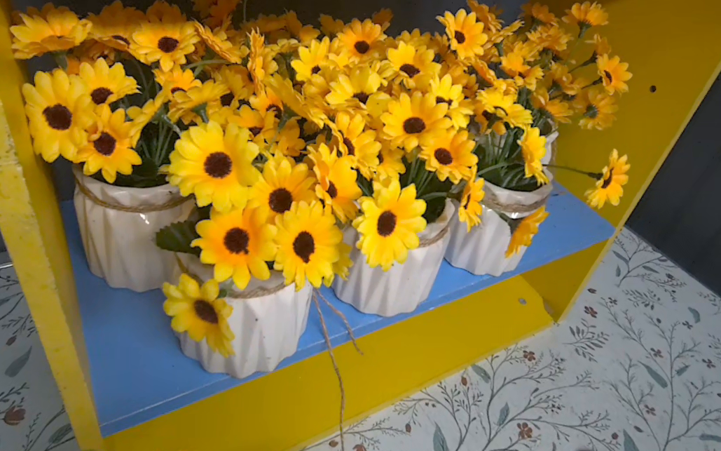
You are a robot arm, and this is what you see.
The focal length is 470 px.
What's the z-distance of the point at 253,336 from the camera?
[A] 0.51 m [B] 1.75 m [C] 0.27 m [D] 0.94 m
[C]
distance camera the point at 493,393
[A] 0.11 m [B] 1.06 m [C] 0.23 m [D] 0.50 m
[D]
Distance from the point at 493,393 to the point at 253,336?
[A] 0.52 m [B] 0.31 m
[B]
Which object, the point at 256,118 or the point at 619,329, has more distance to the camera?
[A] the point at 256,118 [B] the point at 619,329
[B]
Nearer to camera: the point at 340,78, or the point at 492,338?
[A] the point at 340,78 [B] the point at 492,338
[A]
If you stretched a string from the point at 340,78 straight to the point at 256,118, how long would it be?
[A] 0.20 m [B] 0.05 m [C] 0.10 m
[B]
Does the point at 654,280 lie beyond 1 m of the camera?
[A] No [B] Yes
[A]
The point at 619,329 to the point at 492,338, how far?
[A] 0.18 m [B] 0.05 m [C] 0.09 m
[A]
